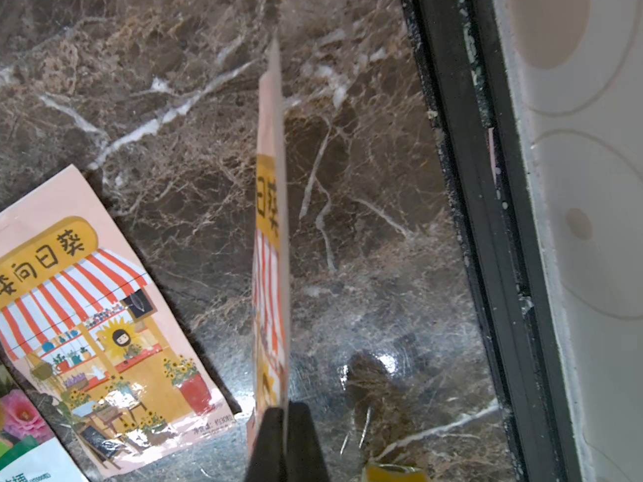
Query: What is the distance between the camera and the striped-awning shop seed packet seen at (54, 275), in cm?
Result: 19.6 centimeters
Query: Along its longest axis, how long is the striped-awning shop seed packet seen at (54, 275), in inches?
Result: 6.8 inches
